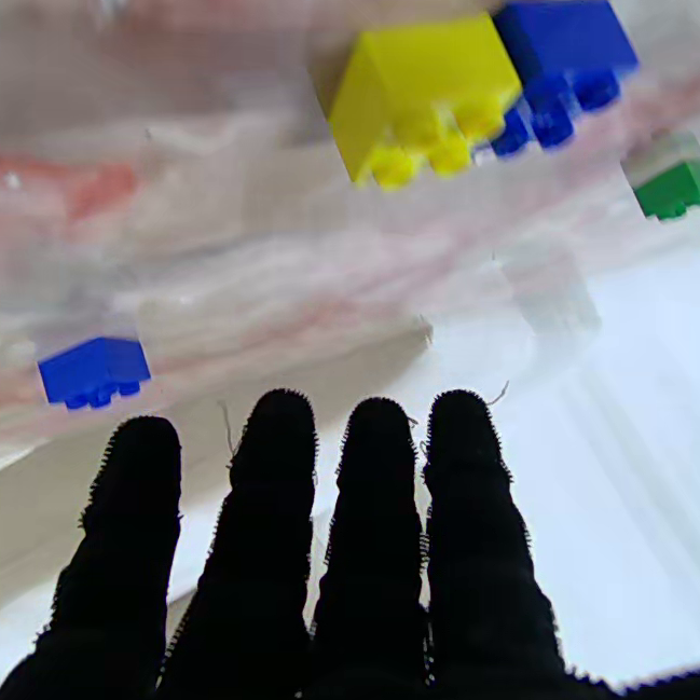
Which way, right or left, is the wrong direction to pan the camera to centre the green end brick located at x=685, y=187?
Left.
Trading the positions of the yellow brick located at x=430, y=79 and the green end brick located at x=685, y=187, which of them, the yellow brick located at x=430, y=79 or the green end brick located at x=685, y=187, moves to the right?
The yellow brick.
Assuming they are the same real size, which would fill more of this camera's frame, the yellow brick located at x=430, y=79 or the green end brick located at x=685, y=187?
The yellow brick.
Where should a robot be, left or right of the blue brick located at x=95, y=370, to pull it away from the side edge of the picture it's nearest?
Right.
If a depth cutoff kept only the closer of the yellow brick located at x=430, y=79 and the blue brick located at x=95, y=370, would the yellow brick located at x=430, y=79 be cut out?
No.
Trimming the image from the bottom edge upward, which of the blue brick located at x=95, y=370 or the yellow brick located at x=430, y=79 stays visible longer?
The yellow brick.
